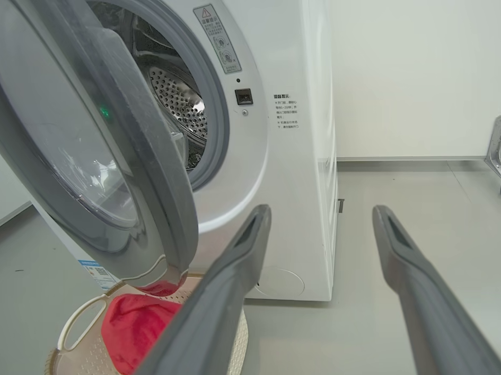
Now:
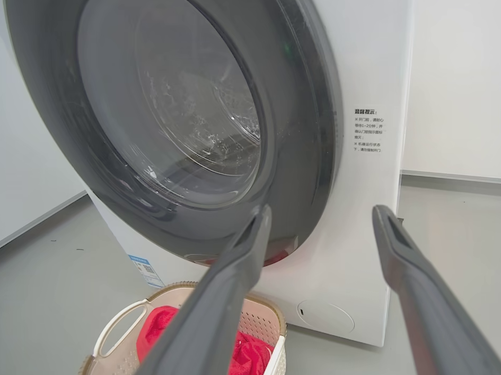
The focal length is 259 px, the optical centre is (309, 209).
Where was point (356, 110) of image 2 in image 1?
[274, 96]
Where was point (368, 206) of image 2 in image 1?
[297, 175]
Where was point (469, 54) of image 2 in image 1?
[381, 51]
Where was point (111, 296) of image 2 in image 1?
[62, 308]
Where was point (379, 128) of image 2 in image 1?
[294, 109]
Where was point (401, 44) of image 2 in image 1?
[299, 43]
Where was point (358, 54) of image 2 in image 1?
[269, 51]
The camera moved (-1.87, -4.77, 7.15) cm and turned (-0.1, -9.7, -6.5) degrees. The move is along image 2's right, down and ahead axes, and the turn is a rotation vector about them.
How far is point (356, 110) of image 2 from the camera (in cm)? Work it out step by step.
Match in image 1: (274, 96)
Lens distortion: small
With the camera's turn undone = (274, 96) rotated by (0.1, 9.7, 6.5) degrees = (331, 95)
Shift in x = 331 − 356 = -25 px
Pixels from centre = 331 − 309 = 22 px
Depth = (focal length × move right − pixels from centre × move ahead) / shift = (259 × (-1.87) − 22 × 7.15) / (-25) = (-484.33 − 157.3) / (-25) = -641.63 / (-25) = 25.7 cm
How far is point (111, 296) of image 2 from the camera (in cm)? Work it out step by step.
Match in image 1: (62, 308)
Lens distortion: too large to triangulate
Depth by eye ≈ 69.6 cm
